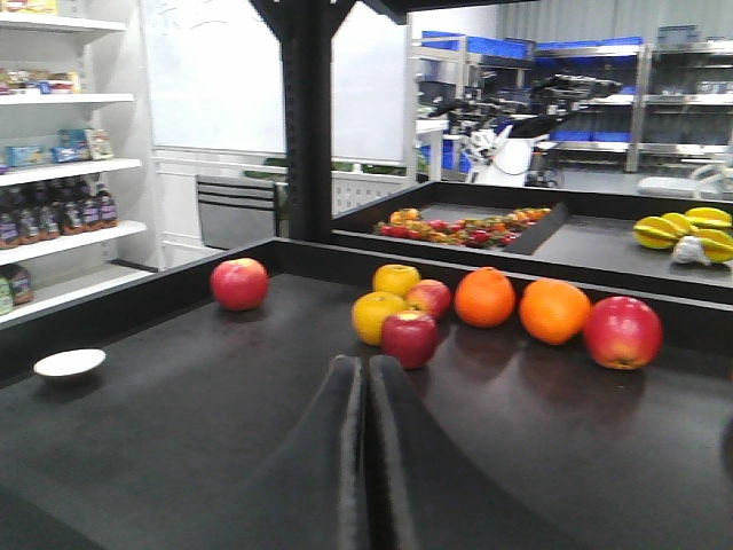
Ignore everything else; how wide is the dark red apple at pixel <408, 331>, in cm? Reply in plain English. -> The dark red apple at pixel <408, 331> has a width of 7.6 centimetres.
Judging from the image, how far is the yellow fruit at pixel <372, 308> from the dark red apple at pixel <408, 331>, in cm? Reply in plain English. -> A string stretched from the yellow fruit at pixel <372, 308> to the dark red apple at pixel <408, 331> would measure 9.3 centimetres.
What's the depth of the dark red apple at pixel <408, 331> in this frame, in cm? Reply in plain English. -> The distance between the lens and the dark red apple at pixel <408, 331> is 75.3 centimetres.
